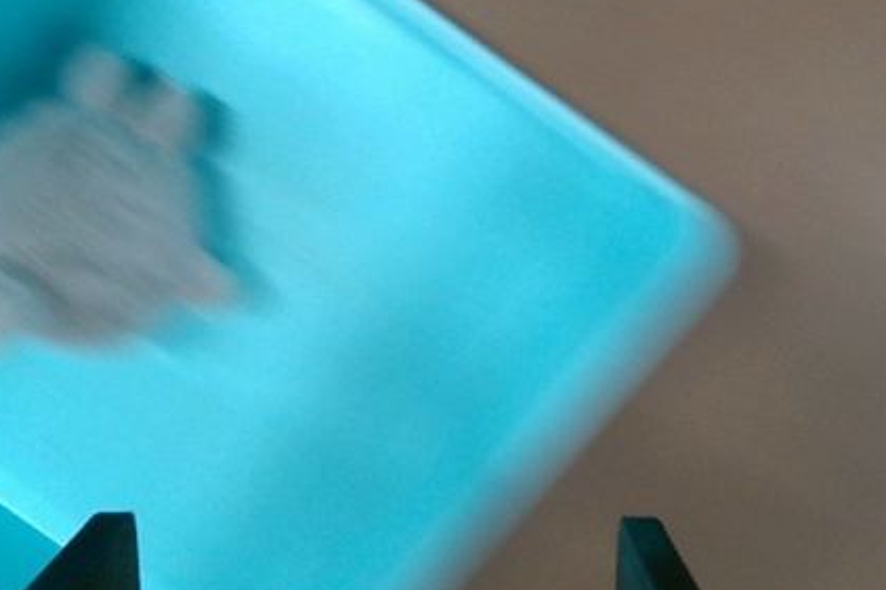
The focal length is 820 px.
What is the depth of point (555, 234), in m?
0.322
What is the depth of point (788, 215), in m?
0.311
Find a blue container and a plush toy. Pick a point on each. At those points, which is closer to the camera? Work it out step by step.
Blue container: pixel (467, 271), depth ≈ 33.1 cm
Plush toy: pixel (74, 229), depth ≈ 28.1 cm
Depths: 28.1 < 33.1
Closer to the camera: plush toy
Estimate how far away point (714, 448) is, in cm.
33.8
